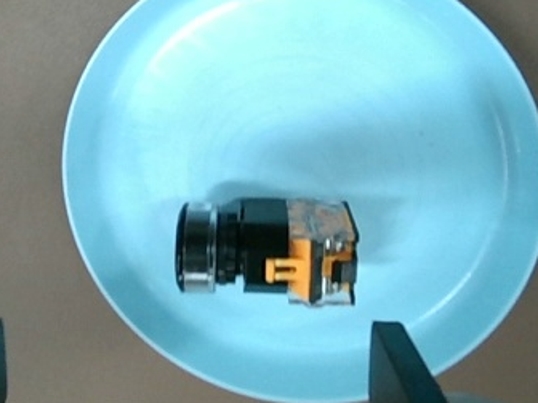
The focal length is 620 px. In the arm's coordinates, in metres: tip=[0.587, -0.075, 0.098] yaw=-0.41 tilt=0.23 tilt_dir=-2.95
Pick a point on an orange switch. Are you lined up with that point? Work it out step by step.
Orange switch: pixel (269, 248)
Going straight down, the gripper lands at: (232, 250)
Gap right in the image ≈ 0.014 m
Gap up in the image ≈ 0.002 m
Image right, in the arm's axes = (cos(yaw), sin(yaw)) = (cos(-0.41), sin(-0.41)) = (0.917, -0.399)
Image up, in the arm's axes = (-sin(yaw), cos(yaw)) = (0.399, 0.917)
Move = gap right × image right + gap up × image up = 0.014 × (0.917, -0.399) + 0.002 × (0.399, 0.917) = (0.014, -0.004) m
New position = tip + move = (0.587, -0.075) + (0.014, -0.004) = (0.601, -0.079) m
Distance to move = √(0.014² + (-0.004)²) = 0.015 m
Lined up (within 0.02 m)? 0.015 < 0.02, so yes
